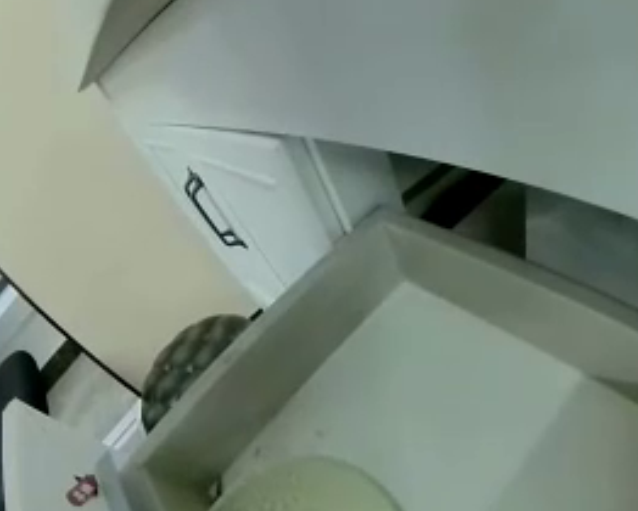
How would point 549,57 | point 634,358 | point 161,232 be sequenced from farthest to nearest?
point 161,232 → point 634,358 → point 549,57

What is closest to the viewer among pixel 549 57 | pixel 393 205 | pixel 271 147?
pixel 549 57

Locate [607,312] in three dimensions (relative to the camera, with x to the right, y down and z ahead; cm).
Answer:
(13.0, 2.0, 13.3)

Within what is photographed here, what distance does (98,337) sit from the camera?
104.4 cm

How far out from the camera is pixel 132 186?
0.996 metres

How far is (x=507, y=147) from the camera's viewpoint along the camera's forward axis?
104 millimetres

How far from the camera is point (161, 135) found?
0.506m

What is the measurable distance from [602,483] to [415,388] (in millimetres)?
125

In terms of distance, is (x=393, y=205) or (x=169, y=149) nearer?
(x=393, y=205)

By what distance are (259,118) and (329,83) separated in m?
0.087

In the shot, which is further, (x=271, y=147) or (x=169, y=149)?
(x=169, y=149)

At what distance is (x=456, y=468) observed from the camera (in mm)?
167

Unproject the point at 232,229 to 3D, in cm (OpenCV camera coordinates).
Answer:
(-12.4, -3.8, 56.1)

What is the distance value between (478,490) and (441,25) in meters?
0.203

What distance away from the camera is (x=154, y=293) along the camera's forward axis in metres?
1.078

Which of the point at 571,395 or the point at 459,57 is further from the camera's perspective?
the point at 571,395

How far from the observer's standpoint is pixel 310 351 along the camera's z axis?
25.1 centimetres

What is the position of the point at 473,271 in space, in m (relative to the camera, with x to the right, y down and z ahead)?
(0.089, 0.007, 0.203)

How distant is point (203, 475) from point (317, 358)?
0.111 meters

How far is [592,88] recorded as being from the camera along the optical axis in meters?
0.071

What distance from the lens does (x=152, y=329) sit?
43.30 inches

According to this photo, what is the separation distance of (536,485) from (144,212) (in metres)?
1.077

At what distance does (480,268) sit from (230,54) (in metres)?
0.184
